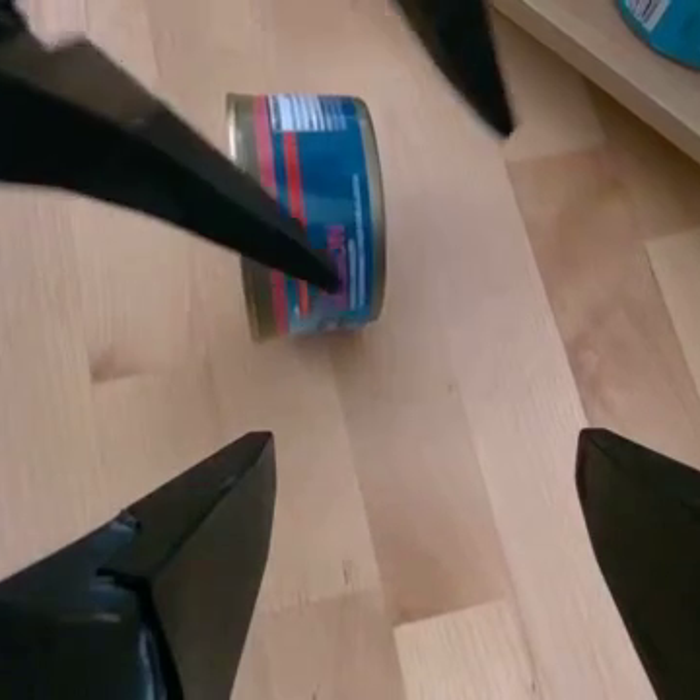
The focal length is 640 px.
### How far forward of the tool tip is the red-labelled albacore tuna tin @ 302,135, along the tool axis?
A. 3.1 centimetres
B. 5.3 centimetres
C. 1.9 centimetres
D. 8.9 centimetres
D. 8.9 centimetres

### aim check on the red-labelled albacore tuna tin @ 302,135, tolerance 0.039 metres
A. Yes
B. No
B. No

